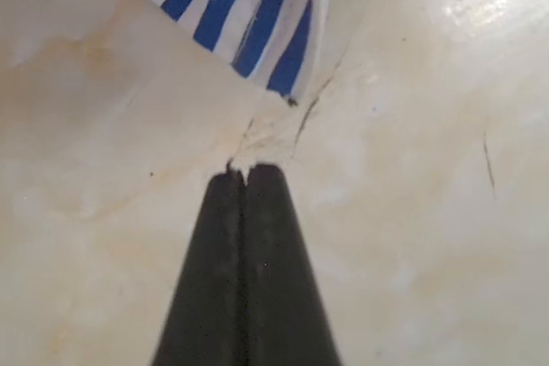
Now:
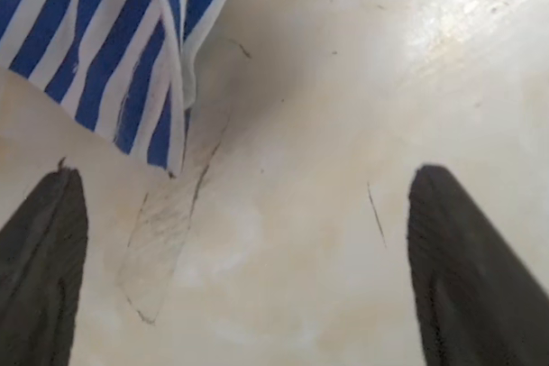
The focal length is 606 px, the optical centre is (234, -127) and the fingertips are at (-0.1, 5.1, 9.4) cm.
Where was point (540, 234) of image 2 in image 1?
out of view
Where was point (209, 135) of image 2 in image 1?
[324, 68]
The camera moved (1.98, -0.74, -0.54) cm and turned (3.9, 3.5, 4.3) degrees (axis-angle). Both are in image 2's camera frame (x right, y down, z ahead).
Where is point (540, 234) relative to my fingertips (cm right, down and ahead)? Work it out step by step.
In image 1: out of view, so can't triangulate
Depth: about 13.3 cm
Right of the camera: about 6.7 cm
Down from the camera: about 7.4 cm
From the fingertips = (right, down, depth) - fingertips = (6.7, 7.4, 13.3) - (-0.1, 5.1, 9.4) = (6.8, 2.3, 3.9) cm
Between the fingers? no
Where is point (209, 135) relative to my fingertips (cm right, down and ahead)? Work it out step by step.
In image 1: (324, 68)
Lens distortion: small
Without the rotation = (324, 68) rotated by (-3.9, -3.5, -4.3) degrees = (304, 107)
Parallax in x = 304 - 209 = 95 px
Pixels from centre = 304 - 234 = 70 px
Depth = (focal length * move right - pixels from centre * move ahead) / parallax = (606 * 1.98 - 70 * (-0.54)) / 95 = (1199.88 - (-37.8)) / 95 = 1237.68 / 95 = 13.0 cm
Right of the camera: about -0.5 cm
Down from the camera: about 5.3 cm
From the fingertips = (right, down, depth) - fingertips = (-0.5, 5.3, 13.0) - (-0.1, 5.1, 9.4) = (-0.4, 0.2, 3.6) cm
Between the fingers? no
